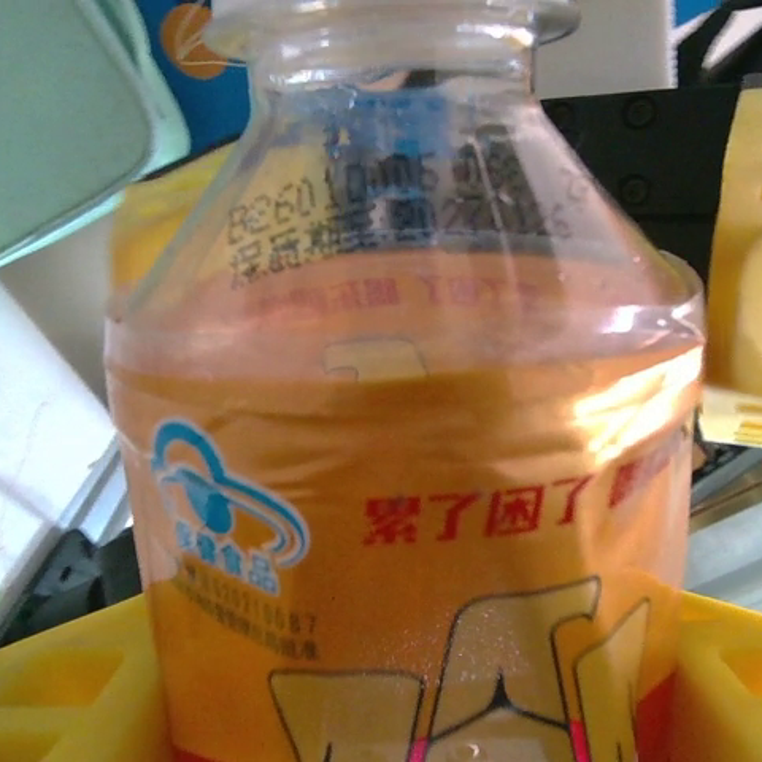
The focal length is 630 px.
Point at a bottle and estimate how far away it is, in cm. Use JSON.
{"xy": [405, 364], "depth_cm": 5.3}
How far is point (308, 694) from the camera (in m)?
0.06
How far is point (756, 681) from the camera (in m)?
0.07
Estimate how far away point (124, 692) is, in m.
0.06
